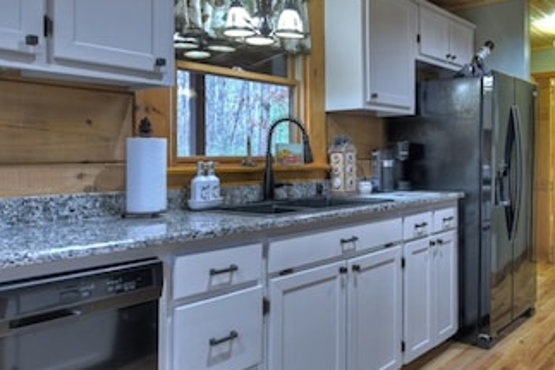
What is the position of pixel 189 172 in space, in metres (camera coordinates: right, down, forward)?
(-0.37, -0.06, 2.43)

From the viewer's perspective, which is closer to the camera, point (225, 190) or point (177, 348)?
point (177, 348)

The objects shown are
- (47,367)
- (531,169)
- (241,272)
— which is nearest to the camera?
(47,367)

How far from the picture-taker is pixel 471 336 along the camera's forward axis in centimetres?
311

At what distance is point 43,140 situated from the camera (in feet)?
6.73

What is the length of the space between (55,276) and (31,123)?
76 centimetres

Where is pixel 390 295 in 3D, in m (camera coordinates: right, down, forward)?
(0.57, 0.54, 2.55)

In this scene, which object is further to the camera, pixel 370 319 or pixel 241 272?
pixel 370 319

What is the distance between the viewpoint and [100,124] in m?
2.18

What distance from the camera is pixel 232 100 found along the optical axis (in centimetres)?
274

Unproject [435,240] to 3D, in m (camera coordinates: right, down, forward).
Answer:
(0.90, 0.31, 2.87)

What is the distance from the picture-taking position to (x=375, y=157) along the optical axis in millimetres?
3305

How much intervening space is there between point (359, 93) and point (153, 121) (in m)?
1.13

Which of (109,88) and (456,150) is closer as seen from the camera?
(109,88)

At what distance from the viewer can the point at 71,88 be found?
6.90 ft

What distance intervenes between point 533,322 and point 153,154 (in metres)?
2.79

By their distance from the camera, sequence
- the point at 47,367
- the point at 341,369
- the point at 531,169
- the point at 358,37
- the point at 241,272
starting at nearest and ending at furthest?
the point at 47,367 < the point at 241,272 < the point at 341,369 < the point at 358,37 < the point at 531,169

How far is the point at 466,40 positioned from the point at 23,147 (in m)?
2.99

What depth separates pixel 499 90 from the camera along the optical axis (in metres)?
2.96

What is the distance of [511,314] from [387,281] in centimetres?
128

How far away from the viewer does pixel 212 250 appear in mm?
1787

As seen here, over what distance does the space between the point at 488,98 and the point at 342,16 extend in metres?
0.99

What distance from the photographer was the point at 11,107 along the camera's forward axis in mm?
1984
